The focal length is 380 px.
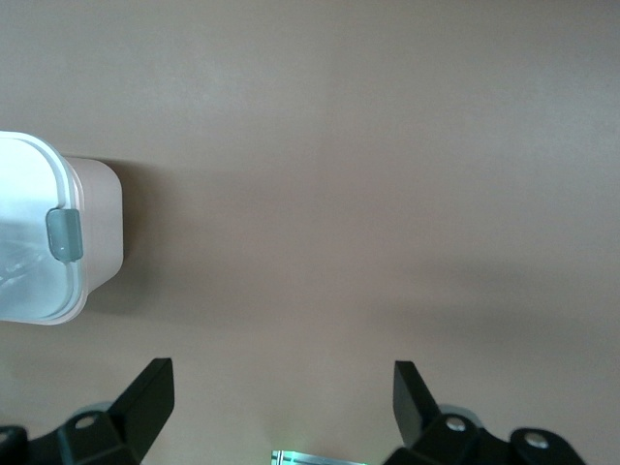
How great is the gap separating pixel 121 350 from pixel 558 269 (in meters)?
0.737

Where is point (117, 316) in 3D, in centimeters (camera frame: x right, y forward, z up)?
(-33.8, 64.7, -14.3)

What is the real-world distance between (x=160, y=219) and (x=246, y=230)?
14.2 centimetres

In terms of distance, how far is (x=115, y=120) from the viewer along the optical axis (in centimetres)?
57.6

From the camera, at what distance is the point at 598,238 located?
1.818 feet

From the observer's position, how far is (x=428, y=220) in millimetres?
569

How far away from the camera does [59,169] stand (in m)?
0.445

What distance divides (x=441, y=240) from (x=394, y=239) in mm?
71

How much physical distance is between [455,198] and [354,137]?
177 mm

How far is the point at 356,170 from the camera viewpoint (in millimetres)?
563

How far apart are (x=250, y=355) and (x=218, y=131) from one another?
37.2 cm

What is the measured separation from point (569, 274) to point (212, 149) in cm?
57.8

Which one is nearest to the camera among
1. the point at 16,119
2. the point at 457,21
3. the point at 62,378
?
the point at 457,21

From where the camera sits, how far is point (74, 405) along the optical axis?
693 millimetres

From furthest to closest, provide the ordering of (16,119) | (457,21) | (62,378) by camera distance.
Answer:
1. (62,378)
2. (16,119)
3. (457,21)

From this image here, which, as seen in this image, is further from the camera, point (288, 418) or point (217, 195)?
point (288, 418)

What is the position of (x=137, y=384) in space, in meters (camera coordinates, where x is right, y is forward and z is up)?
(-0.062, 0.131, -0.053)

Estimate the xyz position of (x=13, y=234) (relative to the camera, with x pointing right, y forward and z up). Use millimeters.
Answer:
(-367, 456, -1)

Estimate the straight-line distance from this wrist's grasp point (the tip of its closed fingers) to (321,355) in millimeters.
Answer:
489

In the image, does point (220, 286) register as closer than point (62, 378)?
Yes

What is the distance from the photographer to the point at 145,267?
0.624m

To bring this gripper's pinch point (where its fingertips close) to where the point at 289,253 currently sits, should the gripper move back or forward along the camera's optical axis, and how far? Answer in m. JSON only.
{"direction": "forward", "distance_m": 0.434}

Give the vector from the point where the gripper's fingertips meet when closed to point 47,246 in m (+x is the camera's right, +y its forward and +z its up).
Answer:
(-0.314, 0.292, 0.044)

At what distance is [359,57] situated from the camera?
0.529 meters

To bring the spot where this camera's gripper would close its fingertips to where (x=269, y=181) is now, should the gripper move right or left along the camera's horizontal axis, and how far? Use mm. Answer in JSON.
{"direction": "left", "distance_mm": 55}

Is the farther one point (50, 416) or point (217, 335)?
point (50, 416)

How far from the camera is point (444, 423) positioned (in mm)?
106
